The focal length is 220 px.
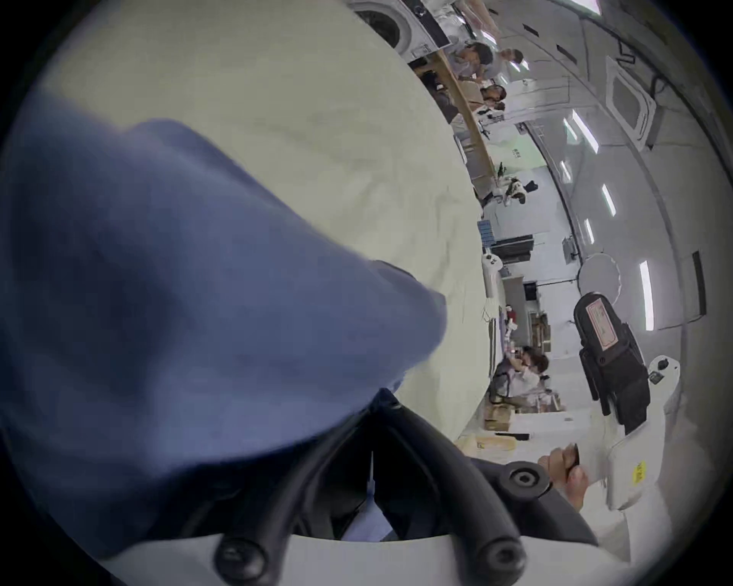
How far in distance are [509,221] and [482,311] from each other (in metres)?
4.643

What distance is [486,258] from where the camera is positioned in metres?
0.555

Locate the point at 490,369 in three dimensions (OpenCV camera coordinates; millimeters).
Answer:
(329, 203, 495)

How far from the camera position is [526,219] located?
3.645 meters

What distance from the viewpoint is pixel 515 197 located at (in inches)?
118.84

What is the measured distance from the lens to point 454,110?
5.098 ft

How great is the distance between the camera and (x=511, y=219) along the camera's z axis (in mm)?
3813

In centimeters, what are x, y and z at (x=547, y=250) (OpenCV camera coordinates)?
(433.7, -104.0, 399.8)

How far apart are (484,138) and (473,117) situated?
327.5 centimetres

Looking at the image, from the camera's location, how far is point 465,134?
318.2cm

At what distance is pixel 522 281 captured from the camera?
9.507ft

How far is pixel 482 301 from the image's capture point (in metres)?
0.475

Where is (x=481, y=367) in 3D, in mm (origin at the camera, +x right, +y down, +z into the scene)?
(252, 163, 417)

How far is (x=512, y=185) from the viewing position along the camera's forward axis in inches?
114.64
